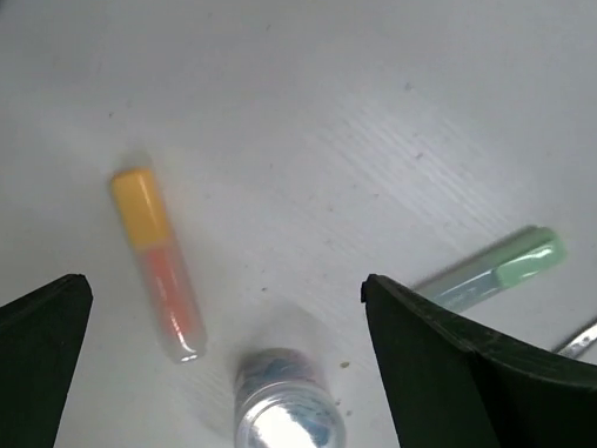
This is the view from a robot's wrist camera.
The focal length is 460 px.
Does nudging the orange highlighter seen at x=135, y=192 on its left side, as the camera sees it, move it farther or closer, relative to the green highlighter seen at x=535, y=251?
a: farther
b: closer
b
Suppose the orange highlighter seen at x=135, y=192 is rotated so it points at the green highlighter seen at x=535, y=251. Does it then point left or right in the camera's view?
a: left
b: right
b
